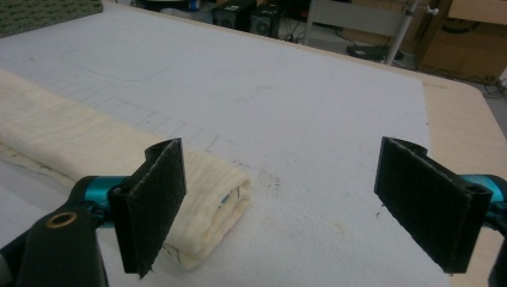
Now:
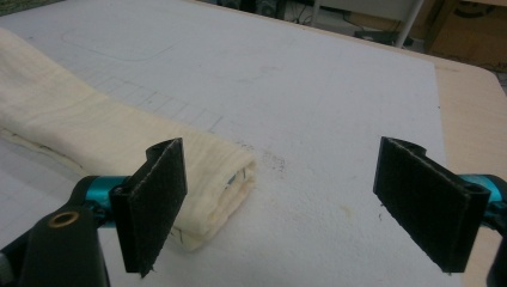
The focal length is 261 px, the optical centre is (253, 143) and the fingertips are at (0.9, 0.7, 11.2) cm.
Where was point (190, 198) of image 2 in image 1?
[185, 217]
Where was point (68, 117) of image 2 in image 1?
[70, 137]
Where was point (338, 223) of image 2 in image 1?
[333, 240]
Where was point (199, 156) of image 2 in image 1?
[194, 174]
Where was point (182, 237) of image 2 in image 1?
[179, 256]
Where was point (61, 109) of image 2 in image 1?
[63, 129]
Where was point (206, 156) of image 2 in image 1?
[201, 174]
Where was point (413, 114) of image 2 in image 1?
[402, 130]
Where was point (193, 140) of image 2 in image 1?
[189, 159]
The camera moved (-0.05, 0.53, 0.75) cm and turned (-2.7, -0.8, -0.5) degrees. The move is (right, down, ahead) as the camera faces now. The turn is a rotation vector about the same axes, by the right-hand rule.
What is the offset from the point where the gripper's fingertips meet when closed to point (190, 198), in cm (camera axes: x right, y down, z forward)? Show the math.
Match in image 1: (185, 217)
Lens distortion: small
Corrected for the turn = (185, 217) rotated by (2.7, 0.8, 0.5) degrees = (189, 203)
Shift in y = 203 − 198 = 5 px, too small to triangulate
Depth ≈ 14.8 cm
Right of the camera = (x − centre x) × depth / focal length = (190 − 253) × 14.8 / 261 = -3.6 cm
Down from the camera = (y − centre y) × depth / focal length = (198 − 143) × 14.8 / 261 = 3.1 cm
Offset = (right, down, depth) − fingertips = (-3.6, 3.1, 14.8) − (0.9, 0.7, 11.2) = (-4.5, 2.4, 3.6) cm
Would the fingertips close on that exact spot? no
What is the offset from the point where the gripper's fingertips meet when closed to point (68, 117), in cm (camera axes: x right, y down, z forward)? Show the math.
Match in image 1: (70, 137)
Lens distortion: small
Corrected for the turn = (70, 137) rotated by (2.7, 0.8, 0.5) degrees = (75, 123)
Shift in x = 75 − 68 = 7 px, too small to triangulate
Depth ≈ 19.8 cm
Right of the camera ≈ -14.2 cm
Down from the camera ≈ -1.9 cm
Offset = (right, down, depth) − fingertips = (-14.2, -1.9, 19.8) − (0.9, 0.7, 11.2) = (-15.1, -2.6, 8.6) cm
Would the fingertips close on that exact spot? no
